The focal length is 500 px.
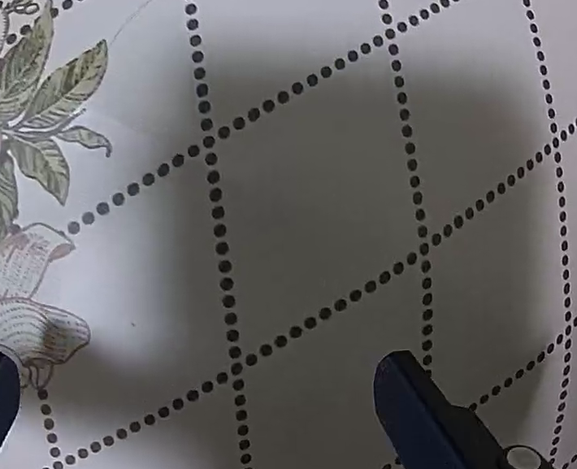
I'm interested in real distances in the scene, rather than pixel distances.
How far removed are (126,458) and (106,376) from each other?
28 mm

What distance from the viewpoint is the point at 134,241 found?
5.25 inches

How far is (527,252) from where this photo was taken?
6.10 inches

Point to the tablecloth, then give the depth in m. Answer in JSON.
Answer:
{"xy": [272, 71], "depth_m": 0.137}

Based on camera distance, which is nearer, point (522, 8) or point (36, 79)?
point (36, 79)

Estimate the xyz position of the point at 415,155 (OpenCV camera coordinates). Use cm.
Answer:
(3.9, -2.3, 14.6)

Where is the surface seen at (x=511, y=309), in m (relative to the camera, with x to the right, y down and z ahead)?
(0.076, 0.025, 0.155)

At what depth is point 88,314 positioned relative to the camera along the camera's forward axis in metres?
0.132

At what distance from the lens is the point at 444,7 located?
14.5 centimetres

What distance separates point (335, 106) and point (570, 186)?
0.091 metres

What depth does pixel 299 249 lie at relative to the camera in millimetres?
141

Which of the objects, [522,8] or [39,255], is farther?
[522,8]

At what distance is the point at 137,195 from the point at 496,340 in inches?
4.85

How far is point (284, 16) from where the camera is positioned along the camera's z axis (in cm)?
13.7

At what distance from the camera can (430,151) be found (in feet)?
0.481

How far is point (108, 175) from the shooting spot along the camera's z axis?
0.131 metres

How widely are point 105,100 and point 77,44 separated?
0.020 m
